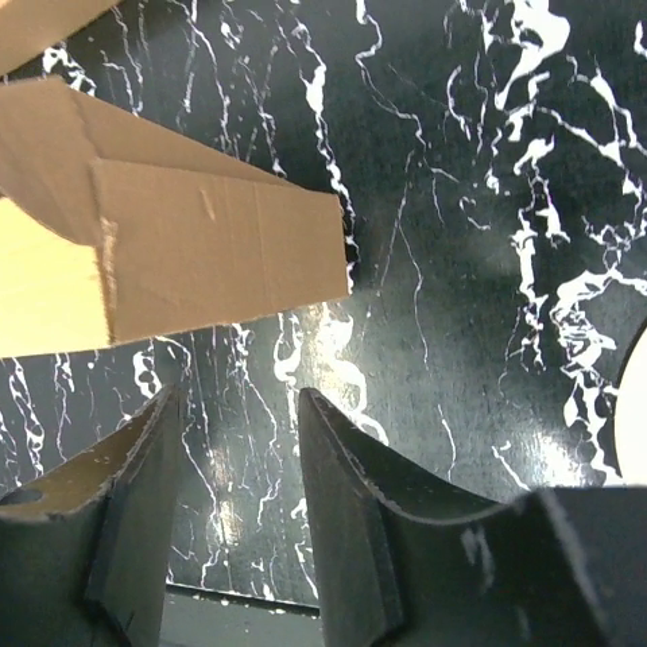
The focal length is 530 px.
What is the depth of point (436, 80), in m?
0.304
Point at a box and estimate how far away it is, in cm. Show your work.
Pixel: (49, 194)
Endpoints: (58, 80), (82, 349)
Size in pixels = sqrt((82 - 58)**2 + (349 - 80)**2) = 270 px
Real size ~ 8.6 cm
Depth = focal length * real size / size in pixels = 530 * 8.6 / 270 = 16.9 cm
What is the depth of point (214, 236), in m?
0.210
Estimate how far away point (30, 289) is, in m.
0.191
